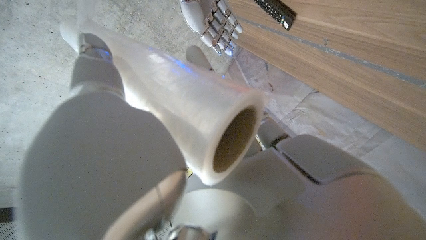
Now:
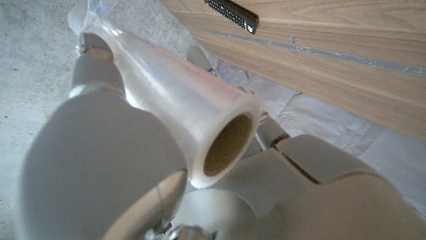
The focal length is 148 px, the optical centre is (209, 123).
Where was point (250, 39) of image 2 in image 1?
[281, 33]
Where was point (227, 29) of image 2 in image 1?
[258, 19]
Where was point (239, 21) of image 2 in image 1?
[277, 15]
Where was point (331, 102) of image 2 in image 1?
[345, 104]
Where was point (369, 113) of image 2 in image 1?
[380, 119]
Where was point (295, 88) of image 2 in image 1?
[312, 86]
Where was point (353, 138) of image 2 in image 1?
[360, 139]
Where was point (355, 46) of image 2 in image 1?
[384, 57]
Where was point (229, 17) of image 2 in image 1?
[267, 9]
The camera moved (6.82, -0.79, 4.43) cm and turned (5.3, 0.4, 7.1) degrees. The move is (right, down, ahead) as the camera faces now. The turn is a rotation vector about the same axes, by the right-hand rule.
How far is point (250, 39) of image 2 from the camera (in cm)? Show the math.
Same point in image 1: (281, 33)
Lens distortion: small, but non-square pixels can throw off triangulation
Estimated depth ≈ 46.2 cm
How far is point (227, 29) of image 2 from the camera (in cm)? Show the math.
Same point in image 1: (258, 19)
Lens distortion: small, but non-square pixels can throw off triangulation
Estimated depth ≈ 49.9 cm
